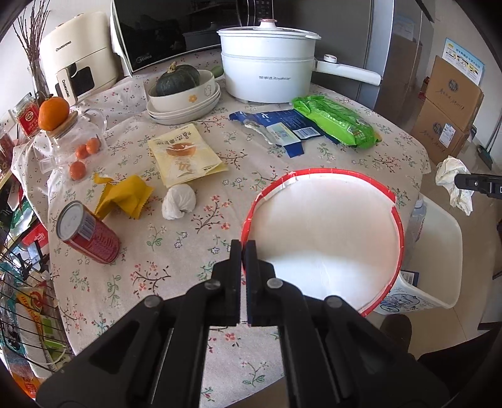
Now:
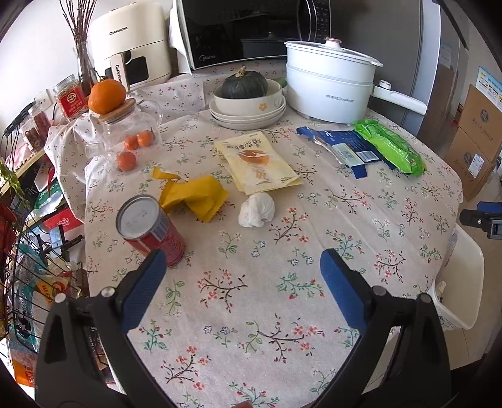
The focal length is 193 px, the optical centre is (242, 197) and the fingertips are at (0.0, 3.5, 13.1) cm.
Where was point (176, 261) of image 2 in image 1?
[113, 257]
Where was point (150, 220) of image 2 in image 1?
[77, 223]
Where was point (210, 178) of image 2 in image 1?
[135, 176]
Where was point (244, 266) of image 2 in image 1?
[168, 257]
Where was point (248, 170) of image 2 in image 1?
[173, 164]
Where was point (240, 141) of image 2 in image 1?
[171, 136]
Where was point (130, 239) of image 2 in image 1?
[66, 241]
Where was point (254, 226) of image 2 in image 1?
[174, 217]
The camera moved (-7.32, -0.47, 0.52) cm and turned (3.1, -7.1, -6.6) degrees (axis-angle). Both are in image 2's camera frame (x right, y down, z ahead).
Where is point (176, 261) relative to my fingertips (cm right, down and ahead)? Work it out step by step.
In image 1: (113, 257)
Lens distortion: too large to triangulate
Depth ≈ 21.1 cm
Right of the camera ≈ -7.8 cm
Down from the camera ≈ 7.6 cm
Offset = (right, down, depth) - fingertips = (-7.8, 7.6, 21.1) - (0.0, 3.5, 13.1) = (-7.8, 4.1, 8.0) cm
Would the fingertips close on that exact spot? no
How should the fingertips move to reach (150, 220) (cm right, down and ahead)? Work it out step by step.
In image 1: (77, 223)
Lens distortion: too large to triangulate
Depth ≈ 16.1 cm
Right of the camera ≈ -8.4 cm
Down from the camera ≈ 2.1 cm
Offset = (right, down, depth) - fingertips = (-8.4, 2.1, 16.1) - (0.0, 3.5, 13.1) = (-8.4, -1.4, 3.0) cm
Would the fingertips close on that exact spot? no
